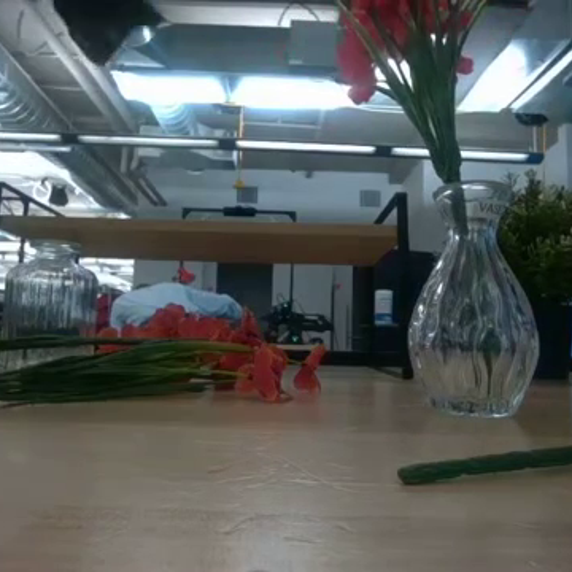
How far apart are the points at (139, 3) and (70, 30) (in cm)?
8.3
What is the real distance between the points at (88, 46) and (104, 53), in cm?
2.1
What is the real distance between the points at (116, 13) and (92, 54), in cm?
7.7
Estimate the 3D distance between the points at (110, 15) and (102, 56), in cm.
8.0
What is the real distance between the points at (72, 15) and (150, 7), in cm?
6.2
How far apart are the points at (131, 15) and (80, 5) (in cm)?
4.4
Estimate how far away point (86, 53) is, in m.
0.413
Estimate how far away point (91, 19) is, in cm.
35.5
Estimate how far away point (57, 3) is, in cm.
37.0
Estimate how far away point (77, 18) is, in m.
0.358
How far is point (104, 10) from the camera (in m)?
0.346
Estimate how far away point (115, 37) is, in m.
0.419
